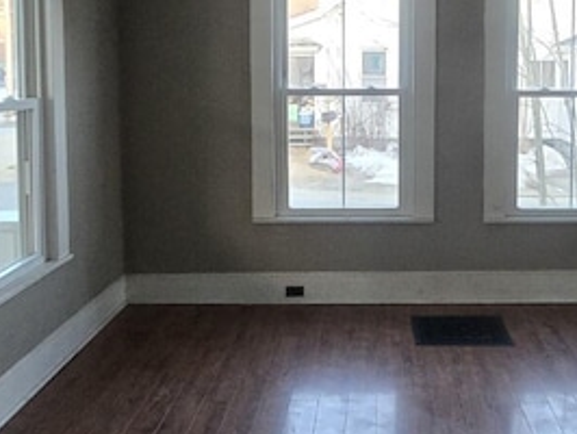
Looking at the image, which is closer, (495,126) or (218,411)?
(218,411)

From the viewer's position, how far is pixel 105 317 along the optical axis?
4.20m

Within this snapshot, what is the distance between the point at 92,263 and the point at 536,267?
2622 millimetres

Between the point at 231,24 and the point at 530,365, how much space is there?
253 centimetres

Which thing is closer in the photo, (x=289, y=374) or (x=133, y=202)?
(x=289, y=374)

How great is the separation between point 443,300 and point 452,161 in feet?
2.86

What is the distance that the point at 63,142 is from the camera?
348 cm

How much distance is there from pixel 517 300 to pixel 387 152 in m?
1.23

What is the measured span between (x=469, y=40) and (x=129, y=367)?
8.50 feet

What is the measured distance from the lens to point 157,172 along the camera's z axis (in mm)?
4289

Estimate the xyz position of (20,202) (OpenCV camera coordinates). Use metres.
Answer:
(-1.21, -0.09, 3.33)

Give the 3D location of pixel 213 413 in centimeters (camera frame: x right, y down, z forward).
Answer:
(-30, 81, 315)

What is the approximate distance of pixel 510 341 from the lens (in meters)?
3.68

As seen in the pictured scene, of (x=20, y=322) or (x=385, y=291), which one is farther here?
(x=385, y=291)

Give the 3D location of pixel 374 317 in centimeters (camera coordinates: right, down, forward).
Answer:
(52, 57, 410)

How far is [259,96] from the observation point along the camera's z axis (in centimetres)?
409

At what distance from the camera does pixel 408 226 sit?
421 cm

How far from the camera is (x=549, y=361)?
3435mm

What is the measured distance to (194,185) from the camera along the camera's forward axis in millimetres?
4282

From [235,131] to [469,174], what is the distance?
4.81ft

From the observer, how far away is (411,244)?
13.9ft
